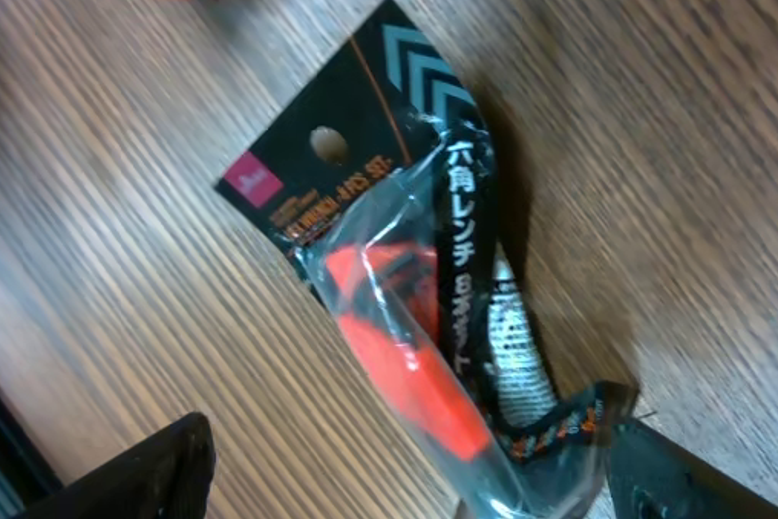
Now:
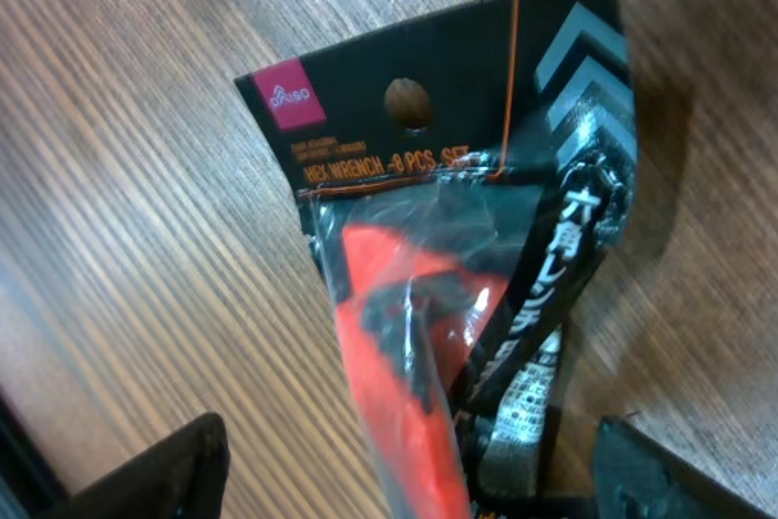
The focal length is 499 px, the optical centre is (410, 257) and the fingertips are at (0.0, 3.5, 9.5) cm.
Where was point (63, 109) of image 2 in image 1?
[84, 139]
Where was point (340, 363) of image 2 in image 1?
[333, 360]
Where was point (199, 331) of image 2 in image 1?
[205, 336]
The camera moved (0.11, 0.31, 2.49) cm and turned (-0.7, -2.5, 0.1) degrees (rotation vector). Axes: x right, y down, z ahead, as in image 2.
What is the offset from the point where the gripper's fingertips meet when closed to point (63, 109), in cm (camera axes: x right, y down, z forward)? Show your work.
Same point in image 1: (84, 139)
Lens distortion: small
With the camera's turn undone = (84, 139) rotated by (0.7, 2.5, -0.1) degrees = (113, 136)
Shift in x = 113 - 63 = 50 px
Pixels from centre = 113 - 410 = -297 px
Depth = (focal length * move right - pixels from centre * move ahead) / shift = (499 * 0.11 - (-297) * 2.49) / 50 = (54.89 - (-739.53)) / 50 = 794.42 / 50 = 15.9 cm
Right of the camera ~ -11.2 cm
Down from the camera ~ -4.8 cm
Offset = (right, down, depth) - fingertips = (-11.2, -4.8, 15.9) - (0.0, 3.5, 9.5) = (-11.2, -8.3, 6.4) cm
Between the fingers? no
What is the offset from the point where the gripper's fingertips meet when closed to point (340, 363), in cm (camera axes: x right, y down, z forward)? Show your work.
Same point in image 1: (333, 360)
Lens distortion: small
With the camera's turn undone = (333, 360) rotated by (0.7, 2.5, -0.1) degrees = (355, 353)
Shift in x = 355 - 340 = 15 px
Pixels from centre = 355 - 410 = -55 px
Depth = (focal length * move right - pixels from centre * move ahead) / shift = (499 * 0.11 - (-55) * 2.49) / 15 = (54.89 - (-136.95)) / 15 = 191.84 / 15 = 12.8 cm
Right of the camera = (x - centre x) * depth / focal length = (340 - 410) * 12.8 / 499 = -1.8 cm
Down from the camera = (y - centre y) * depth / focal length = (363 - 257) * 12.8 / 499 = 2.7 cm
Offset = (right, down, depth) - fingertips = (-1.8, 2.7, 12.8) - (0.0, 3.5, 9.5) = (-1.8, -0.8, 3.3) cm
Between the fingers? no
